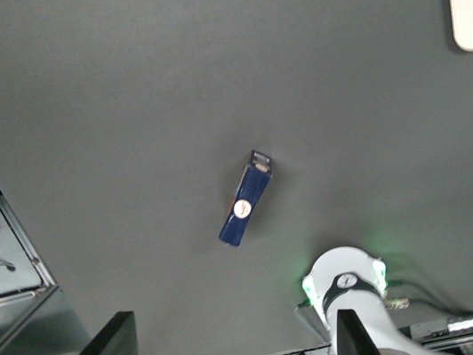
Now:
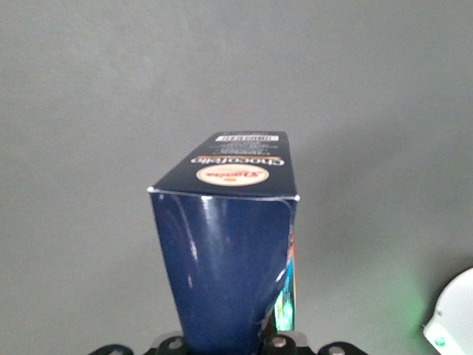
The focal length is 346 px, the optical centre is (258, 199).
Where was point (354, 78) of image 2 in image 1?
[291, 98]
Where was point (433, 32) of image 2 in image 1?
[349, 79]
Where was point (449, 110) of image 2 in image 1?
[354, 133]
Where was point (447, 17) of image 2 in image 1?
[360, 71]
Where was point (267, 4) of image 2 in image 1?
[240, 40]
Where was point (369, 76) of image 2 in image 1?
[301, 99]
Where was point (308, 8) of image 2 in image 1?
[266, 47]
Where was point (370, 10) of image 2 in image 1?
[308, 56]
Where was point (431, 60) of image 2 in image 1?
[346, 97]
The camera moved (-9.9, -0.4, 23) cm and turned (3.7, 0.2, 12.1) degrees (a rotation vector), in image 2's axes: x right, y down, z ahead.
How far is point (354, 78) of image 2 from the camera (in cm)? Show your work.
Same point in image 1: (291, 98)
Lens distortion: small
Corrected for the turn = (291, 98) rotated by (-3.7, -0.2, -12.1) degrees = (270, 117)
Disparity in x = 270 - 354 = -84 px
Pixels from centre = 270 - 258 = 12 px
Depth = (focal length · move right - pixels from centre · move ahead) / disparity = (346 · (-9.9) - 12 · 23) / (-84) = (-3425.4 - 276) / (-84) = -3701.4 / (-84) = 44.1 cm
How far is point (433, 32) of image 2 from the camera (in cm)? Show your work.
Same point in image 1: (349, 79)
Lens distortion: small
Corrected for the turn = (349, 79) rotated by (-3.7, -0.2, -12.1) degrees = (322, 88)
Disparity in x = 322 - 433 = -111 px
Pixels from centre = 322 - 258 = 64 px
Depth = (focal length · move right - pixels from centre · move ahead) / disparity = (346 · (-9.9) - 64 · 23) / (-111) = (-3425.4 - 1472) / (-111) = -4897.4 / (-111) = 44.1 cm
